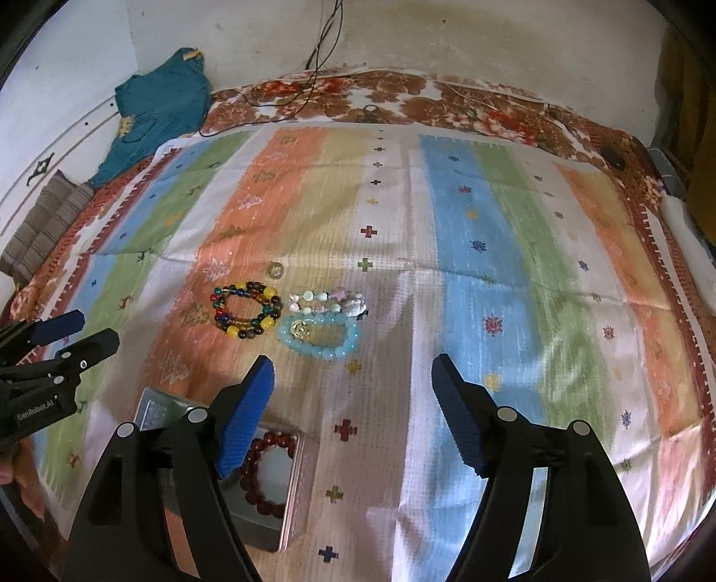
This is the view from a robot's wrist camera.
[INFO] Euclidean distance the striped cloth at <470, 233> to the point at <470, 356> (inches): 6.6
[INFO] further back: the striped cloth at <470, 233> or the point at <394, 305>: striped cloth at <470, 233>
[INFO] the point at <450, 323> camera depth (inches): 10.0
